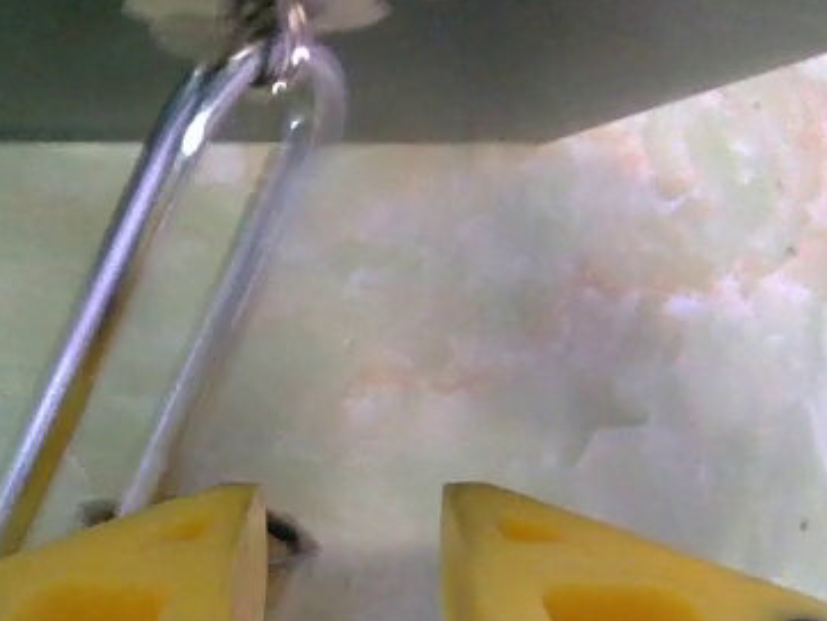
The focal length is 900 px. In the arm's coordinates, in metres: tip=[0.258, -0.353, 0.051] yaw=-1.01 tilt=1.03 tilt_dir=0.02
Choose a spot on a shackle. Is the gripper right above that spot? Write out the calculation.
Shackle: pixel (170, 310)
Going straight down, the gripper lands at: (176, 474)
Error right in the picture ≈ -0.003 m
Error up in the picture ≈ 0.022 m
Picture right, in the arm's axes = (cos(yaw), sin(yaw)) = (cos(-1.01), sin(-1.01)) = (0.532, -0.847)
Picture up, in the arm's axes = (-sin(yaw), cos(yaw)) = (0.847, 0.532)
Move = error right × picture right + error up × picture up = -0.003 × (0.532, -0.847) + 0.022 × (0.847, 0.532) = (0.017, 0.014) m
Target = tip + move = (0.258, -0.353) + (0.017, 0.014) = (0.275, -0.339) m
Length of the move = √(0.017² + 0.014²) = 0.022 m
Lined up (within 0.02 m)? 0.022 ≥ 0.02, so no
